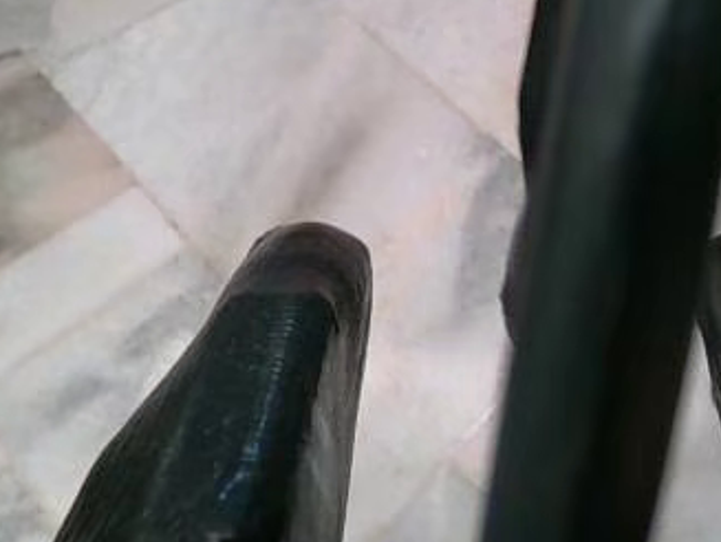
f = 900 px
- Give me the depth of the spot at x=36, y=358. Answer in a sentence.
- The spot at x=36, y=358 lies at roughly 999 mm from the camera.
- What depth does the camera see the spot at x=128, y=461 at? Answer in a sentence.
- Seen from the camera, the spot at x=128, y=461 lies at a depth of 65 mm.
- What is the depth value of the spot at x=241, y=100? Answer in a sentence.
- Seen from the camera, the spot at x=241, y=100 lies at a depth of 1047 mm.
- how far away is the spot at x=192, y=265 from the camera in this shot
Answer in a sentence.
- The distance from the camera to the spot at x=192, y=265 comes out to 984 mm.
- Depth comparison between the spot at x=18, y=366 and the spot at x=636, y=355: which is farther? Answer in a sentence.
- Out of the spot at x=18, y=366 and the spot at x=636, y=355, the one further from the camera is the spot at x=18, y=366.
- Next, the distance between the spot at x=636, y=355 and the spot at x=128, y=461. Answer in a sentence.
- Measured point to point, the spot at x=636, y=355 and the spot at x=128, y=461 are 41 mm apart.
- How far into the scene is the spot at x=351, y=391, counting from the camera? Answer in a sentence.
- The camera is separated from the spot at x=351, y=391 by 89 mm.
